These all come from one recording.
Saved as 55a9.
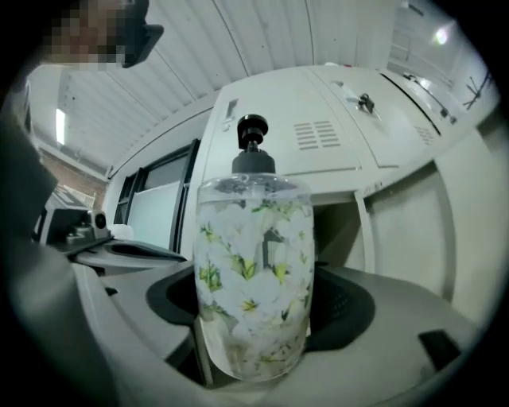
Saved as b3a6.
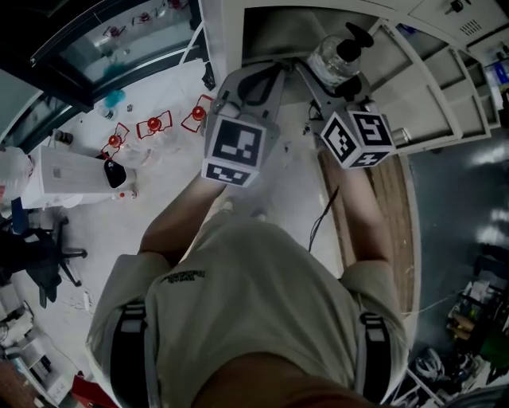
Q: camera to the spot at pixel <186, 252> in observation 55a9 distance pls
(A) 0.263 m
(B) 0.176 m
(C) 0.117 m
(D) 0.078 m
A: (B)
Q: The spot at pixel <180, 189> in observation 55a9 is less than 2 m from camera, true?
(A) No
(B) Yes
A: (B)
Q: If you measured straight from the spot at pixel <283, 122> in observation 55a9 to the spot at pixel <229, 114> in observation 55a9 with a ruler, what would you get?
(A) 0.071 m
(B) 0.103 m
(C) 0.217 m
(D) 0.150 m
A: (D)
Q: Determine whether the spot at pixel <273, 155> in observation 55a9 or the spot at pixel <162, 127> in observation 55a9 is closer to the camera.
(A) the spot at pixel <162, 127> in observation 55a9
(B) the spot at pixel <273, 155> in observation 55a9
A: (B)
